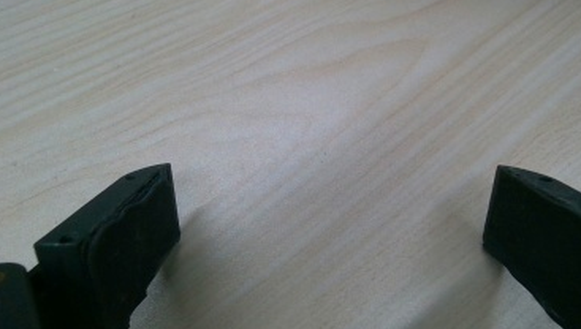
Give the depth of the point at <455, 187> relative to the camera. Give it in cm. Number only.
10.3
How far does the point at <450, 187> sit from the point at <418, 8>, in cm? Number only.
8.0
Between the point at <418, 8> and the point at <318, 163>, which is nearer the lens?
point at <318, 163>
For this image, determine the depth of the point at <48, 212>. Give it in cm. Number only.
10.4
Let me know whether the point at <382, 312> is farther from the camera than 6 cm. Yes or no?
Yes
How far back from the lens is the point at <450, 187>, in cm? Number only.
10.3
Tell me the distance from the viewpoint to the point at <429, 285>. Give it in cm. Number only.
9.1
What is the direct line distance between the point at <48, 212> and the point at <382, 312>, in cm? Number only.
10.1
